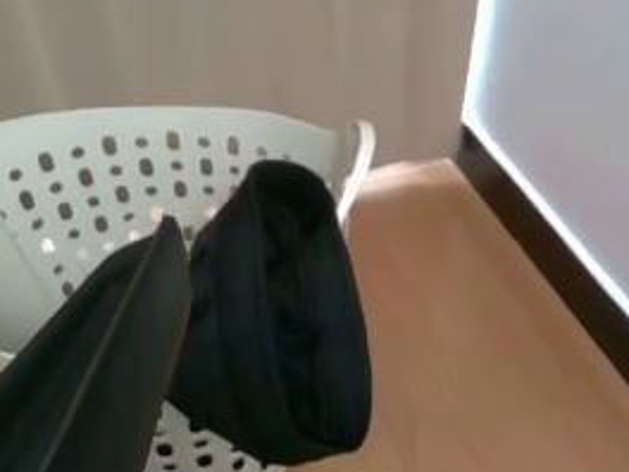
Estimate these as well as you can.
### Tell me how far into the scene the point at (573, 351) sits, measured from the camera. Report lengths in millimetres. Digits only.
1055

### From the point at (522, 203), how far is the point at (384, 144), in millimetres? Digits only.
252

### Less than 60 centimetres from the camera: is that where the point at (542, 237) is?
nope

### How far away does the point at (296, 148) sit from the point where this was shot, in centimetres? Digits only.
88.8

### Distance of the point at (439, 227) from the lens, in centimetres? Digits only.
126.5

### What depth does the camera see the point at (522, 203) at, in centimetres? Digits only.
119.2

